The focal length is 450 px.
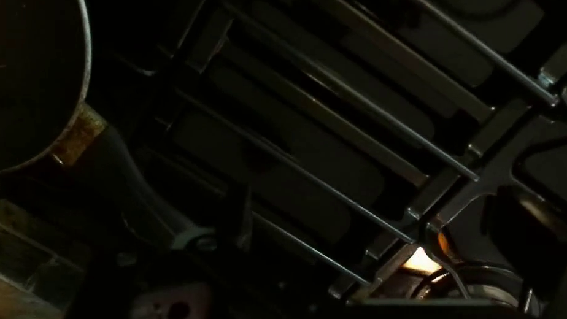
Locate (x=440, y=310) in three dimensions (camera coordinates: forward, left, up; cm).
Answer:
(9.5, -3.3, -3.2)

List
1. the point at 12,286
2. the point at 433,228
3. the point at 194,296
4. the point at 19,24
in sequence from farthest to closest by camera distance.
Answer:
the point at 12,286 > the point at 433,228 > the point at 19,24 > the point at 194,296

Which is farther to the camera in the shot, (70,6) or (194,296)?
(70,6)

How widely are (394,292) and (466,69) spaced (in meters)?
0.201

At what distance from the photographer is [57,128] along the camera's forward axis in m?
0.268

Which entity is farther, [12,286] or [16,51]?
[12,286]

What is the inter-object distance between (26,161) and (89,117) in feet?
0.161

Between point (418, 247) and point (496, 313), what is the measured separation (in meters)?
0.267

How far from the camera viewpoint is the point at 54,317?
1.315ft

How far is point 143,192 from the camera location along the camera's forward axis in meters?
0.272

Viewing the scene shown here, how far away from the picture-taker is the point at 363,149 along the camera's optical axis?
0.325 m

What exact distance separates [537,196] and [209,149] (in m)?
0.254

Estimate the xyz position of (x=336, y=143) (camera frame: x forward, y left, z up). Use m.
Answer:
(0.328, -0.039, 0.012)

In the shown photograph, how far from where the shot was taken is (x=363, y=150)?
0.326m

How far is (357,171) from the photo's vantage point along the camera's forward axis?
33.7cm

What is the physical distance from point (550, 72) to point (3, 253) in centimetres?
46.8

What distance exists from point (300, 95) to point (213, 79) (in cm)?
6.3

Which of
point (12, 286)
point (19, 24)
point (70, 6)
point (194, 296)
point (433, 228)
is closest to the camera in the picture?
point (194, 296)

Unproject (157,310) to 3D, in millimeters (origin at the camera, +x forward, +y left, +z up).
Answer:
(111, 31, -37)

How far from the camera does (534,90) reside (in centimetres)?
27.7

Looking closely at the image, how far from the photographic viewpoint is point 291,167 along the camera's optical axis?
33.2cm

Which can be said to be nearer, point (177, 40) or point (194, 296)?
point (194, 296)

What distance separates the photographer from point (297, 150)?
33.5cm
